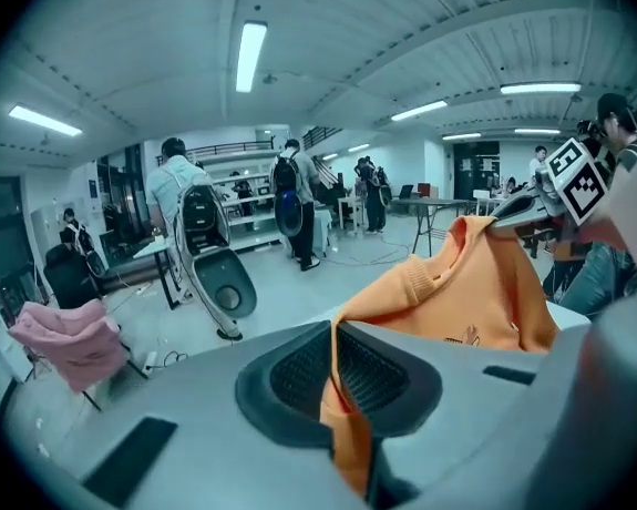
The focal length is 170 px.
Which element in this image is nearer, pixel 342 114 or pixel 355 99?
pixel 355 99

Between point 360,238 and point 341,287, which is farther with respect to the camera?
point 360,238

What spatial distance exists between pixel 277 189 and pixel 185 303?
1.753 metres

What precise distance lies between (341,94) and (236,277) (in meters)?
3.244

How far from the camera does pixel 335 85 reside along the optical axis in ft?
6.855

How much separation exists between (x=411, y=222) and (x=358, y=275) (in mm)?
2890

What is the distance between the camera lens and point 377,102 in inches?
100.52

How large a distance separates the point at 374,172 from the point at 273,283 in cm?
272.2

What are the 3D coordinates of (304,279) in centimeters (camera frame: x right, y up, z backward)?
(-17.7, -30.7, -204.5)

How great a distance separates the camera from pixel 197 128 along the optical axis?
2.541 meters

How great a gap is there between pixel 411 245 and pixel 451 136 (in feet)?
13.955

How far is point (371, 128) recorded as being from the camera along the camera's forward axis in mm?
3749

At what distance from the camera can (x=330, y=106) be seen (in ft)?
8.674

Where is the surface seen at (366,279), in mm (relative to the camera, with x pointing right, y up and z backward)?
(550, -295, -1888)

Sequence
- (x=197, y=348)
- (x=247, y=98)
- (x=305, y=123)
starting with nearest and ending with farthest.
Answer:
(x=197, y=348) → (x=247, y=98) → (x=305, y=123)

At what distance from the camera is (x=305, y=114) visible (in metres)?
3.094

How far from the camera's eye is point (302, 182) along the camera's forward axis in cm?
180.3

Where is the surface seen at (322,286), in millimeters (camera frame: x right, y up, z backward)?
(48, -356, -1869)

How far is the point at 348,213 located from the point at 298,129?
7.662 ft

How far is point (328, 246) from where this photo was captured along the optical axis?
295.3 cm

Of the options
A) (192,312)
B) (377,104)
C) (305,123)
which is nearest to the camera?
(192,312)

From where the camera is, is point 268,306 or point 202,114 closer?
point 268,306

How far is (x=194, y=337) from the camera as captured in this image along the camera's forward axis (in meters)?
1.262
